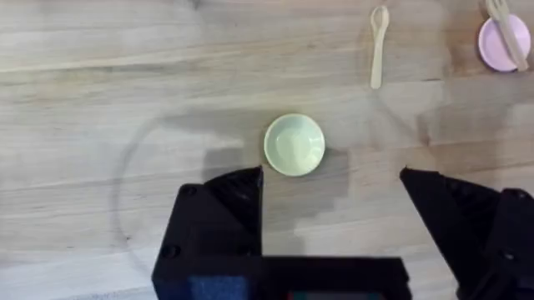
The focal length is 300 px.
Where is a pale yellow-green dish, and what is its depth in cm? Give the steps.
Location: (294, 145)
Edge pixels: (294, 113), (294, 176)
Apparent span = 176 − 113 = 63 px
Real span ≈ 8.1 cm
Distance from the camera = focal length × real span / apparent span = 300 × 8.1 / 63 = 38.6 cm
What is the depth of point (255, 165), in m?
0.40
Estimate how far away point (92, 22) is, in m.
0.37
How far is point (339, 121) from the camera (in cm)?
41.0
